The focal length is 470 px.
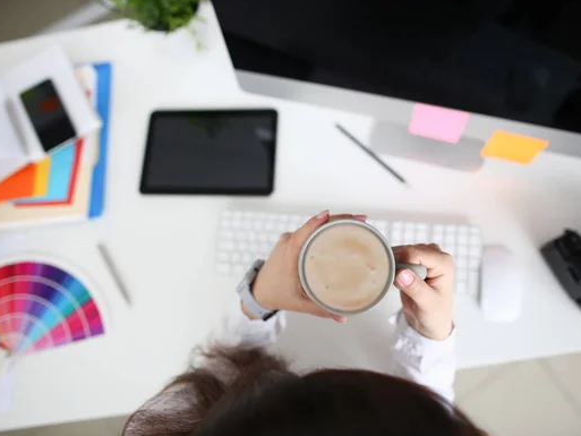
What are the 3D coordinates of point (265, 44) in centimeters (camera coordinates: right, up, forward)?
(-3, 24, 66)

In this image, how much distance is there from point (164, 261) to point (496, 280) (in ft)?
1.72

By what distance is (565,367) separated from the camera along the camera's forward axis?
105cm

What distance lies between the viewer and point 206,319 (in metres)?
0.76

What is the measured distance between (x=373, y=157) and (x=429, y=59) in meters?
0.23

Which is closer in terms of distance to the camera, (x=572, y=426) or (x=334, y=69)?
(x=334, y=69)

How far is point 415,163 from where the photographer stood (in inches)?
31.3

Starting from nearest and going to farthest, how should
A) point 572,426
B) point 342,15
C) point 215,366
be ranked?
point 342,15 → point 215,366 → point 572,426

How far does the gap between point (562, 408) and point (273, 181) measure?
827 millimetres

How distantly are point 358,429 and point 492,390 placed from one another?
82 cm

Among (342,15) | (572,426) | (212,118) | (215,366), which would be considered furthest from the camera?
(572,426)

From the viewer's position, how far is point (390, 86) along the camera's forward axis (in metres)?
0.66

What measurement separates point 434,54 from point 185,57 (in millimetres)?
507

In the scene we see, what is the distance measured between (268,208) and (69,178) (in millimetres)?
369

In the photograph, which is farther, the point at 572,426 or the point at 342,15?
the point at 572,426

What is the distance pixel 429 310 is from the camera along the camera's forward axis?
0.60 m

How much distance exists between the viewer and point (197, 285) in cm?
77

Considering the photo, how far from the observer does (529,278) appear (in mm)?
717

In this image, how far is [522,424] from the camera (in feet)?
3.46

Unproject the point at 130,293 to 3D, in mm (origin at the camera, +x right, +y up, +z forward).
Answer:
(-262, -125, 780)

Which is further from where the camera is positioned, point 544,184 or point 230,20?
point 544,184

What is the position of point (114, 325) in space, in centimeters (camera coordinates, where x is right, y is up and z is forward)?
(-28, -17, 77)

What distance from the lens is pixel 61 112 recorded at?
867mm
